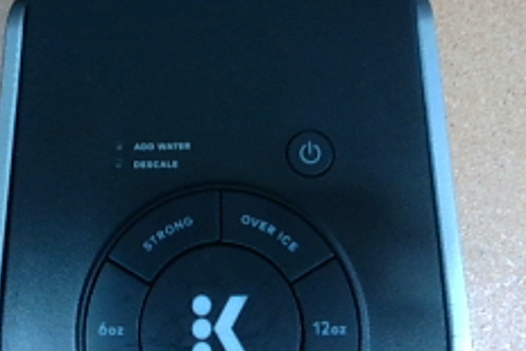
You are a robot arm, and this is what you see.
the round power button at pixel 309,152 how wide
0.011 m
